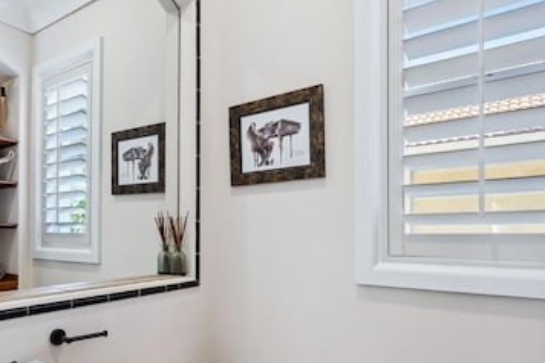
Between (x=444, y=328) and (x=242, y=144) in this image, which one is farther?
(x=242, y=144)

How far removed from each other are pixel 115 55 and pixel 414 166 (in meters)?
1.42

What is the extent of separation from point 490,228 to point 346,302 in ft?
1.66

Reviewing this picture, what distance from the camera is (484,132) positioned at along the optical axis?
143 cm

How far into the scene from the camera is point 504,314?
1.34 meters

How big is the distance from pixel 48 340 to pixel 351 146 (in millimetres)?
1227

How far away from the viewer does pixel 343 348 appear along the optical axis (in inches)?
60.8

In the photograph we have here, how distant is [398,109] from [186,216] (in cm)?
93

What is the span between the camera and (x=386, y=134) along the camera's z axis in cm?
157

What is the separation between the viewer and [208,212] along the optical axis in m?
1.89

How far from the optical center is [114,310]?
135 cm

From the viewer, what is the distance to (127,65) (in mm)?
1979

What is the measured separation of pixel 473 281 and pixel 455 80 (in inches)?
24.6

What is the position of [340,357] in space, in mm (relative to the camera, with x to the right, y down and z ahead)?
(242, 657, 1546)

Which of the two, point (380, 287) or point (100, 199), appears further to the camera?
point (100, 199)

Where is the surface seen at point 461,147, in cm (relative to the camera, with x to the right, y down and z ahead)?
(57, -9, 146)

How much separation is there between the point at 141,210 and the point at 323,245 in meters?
0.87

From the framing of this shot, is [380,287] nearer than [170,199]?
Yes

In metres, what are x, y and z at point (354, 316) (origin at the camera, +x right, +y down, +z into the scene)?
(0.28, 0.49, 1.54)

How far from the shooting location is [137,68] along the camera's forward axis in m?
1.99

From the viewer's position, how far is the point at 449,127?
1.48 m
